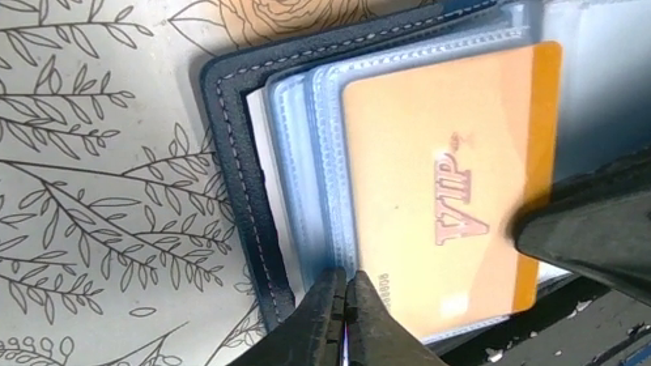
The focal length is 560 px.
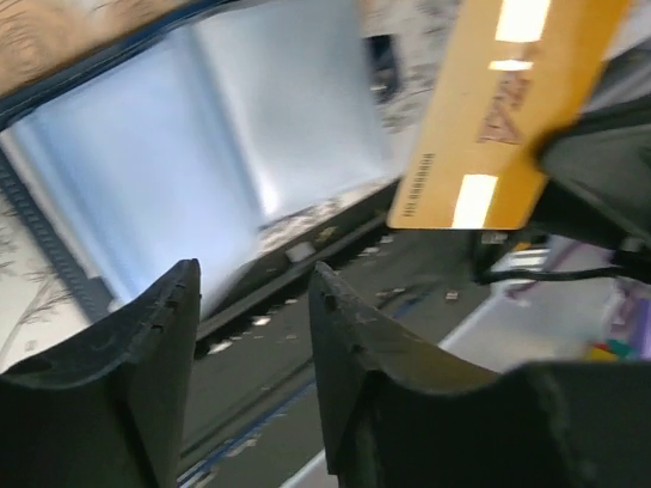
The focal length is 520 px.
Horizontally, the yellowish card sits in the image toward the right.
